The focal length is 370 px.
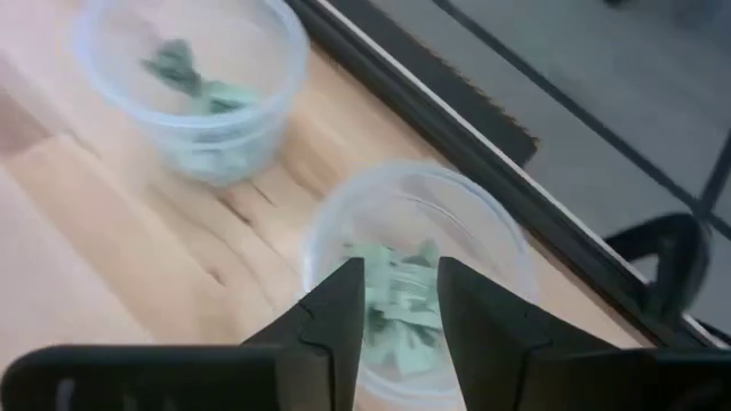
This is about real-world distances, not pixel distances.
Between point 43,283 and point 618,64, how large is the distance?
229.4cm

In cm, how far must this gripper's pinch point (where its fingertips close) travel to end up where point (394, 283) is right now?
9.8

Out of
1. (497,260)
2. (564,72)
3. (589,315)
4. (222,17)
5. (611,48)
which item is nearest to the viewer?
(497,260)

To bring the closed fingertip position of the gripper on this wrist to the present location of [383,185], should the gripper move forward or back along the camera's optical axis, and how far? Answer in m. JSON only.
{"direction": "forward", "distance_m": 0.065}

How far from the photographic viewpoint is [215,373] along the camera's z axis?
3.5 centimetres

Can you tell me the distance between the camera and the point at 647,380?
3.6 centimetres

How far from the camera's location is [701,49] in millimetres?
2031

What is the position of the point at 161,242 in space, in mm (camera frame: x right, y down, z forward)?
(-122, 21, 220)

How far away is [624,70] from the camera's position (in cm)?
181.7

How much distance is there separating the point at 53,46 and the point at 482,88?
153.9cm

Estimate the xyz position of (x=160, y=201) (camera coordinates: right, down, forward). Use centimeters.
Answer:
(-12.8, -0.4, 23.0)

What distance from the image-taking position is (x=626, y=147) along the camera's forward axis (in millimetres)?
1591

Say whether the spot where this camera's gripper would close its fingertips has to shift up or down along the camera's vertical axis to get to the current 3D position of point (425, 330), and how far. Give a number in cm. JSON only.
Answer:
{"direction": "down", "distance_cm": 4.8}

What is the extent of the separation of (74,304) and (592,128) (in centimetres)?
184.8

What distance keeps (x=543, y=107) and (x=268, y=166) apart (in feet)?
5.310

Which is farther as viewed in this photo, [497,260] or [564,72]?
[564,72]

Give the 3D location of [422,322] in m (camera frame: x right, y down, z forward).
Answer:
(0.030, 0.062, 0.198)

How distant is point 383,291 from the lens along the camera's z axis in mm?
202

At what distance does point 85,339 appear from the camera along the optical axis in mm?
192

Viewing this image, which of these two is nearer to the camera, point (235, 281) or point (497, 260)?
point (497, 260)

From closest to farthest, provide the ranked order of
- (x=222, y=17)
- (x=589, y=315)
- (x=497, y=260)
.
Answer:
(x=497, y=260), (x=222, y=17), (x=589, y=315)

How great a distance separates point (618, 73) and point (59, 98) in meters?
2.195

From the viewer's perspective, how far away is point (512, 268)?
0.174 m

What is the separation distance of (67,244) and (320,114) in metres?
0.179

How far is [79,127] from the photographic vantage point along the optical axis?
238 millimetres

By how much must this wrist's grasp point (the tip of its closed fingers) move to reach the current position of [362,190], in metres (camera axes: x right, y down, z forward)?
(-0.012, -0.026, 0.060)
